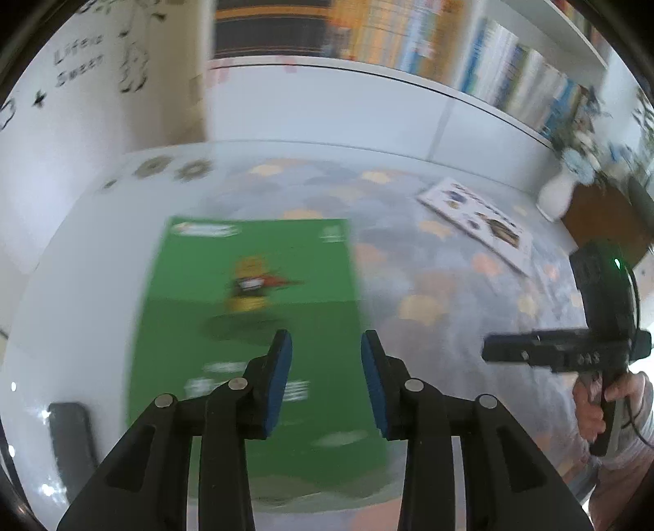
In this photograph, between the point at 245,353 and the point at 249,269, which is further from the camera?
the point at 249,269

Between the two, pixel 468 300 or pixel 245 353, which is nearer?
pixel 245 353

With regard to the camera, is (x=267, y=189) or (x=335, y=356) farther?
(x=267, y=189)

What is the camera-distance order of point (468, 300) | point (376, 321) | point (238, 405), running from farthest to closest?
point (468, 300), point (376, 321), point (238, 405)

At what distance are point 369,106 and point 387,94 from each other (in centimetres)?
4.5

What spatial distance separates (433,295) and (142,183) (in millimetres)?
494

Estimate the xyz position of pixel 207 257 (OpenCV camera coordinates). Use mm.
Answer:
(-90, -12, 176)

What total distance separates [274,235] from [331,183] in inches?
8.21

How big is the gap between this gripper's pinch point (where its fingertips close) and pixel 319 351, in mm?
26

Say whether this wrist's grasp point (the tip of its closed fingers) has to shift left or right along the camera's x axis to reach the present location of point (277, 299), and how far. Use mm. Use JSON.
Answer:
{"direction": "left", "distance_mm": 32}

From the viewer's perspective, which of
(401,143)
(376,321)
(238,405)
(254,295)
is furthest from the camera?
(401,143)

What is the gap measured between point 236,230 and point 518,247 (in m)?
0.427

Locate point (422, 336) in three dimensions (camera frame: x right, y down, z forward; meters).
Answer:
(0.096, 0.063, 0.227)

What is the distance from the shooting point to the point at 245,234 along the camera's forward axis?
0.197 m

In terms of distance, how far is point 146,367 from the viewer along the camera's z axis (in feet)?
0.399

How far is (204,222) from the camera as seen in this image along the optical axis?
0.195 m

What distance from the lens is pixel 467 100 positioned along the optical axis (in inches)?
14.44

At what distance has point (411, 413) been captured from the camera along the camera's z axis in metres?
0.067

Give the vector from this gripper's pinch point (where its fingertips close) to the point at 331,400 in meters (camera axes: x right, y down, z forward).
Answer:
(0.004, 0.041, 0.005)

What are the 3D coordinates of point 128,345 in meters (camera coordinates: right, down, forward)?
(-0.192, 0.072, 0.183)

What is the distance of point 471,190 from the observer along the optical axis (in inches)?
17.34

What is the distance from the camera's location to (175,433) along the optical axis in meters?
0.052

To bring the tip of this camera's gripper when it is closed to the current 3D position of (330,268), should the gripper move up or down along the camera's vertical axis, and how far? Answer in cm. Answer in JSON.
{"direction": "up", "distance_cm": 3.8}

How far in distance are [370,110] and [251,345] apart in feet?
1.531

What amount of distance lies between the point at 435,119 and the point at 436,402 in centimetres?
53.8

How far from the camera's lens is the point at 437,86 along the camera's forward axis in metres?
0.353

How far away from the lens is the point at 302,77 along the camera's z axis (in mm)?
350
